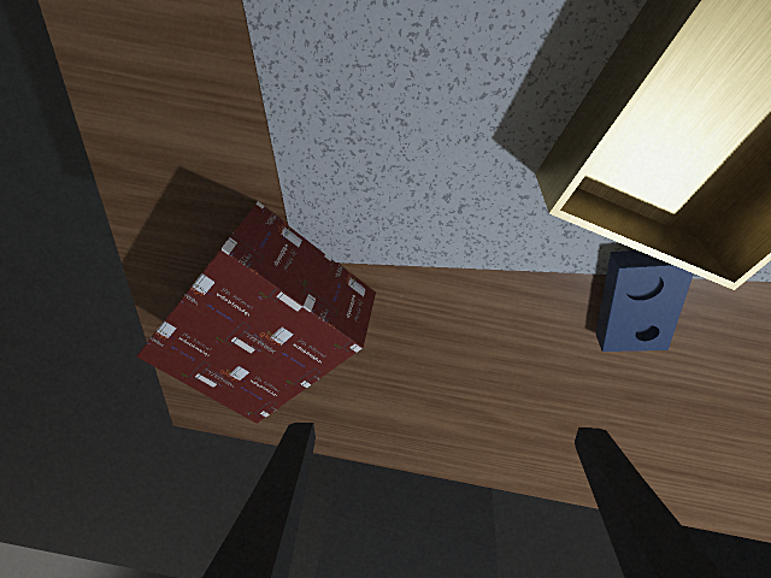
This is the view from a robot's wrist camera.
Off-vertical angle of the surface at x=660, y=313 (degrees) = 90
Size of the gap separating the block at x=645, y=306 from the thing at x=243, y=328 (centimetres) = 18.1
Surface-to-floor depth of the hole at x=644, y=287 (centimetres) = 0.4
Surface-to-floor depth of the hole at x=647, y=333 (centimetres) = 0.8
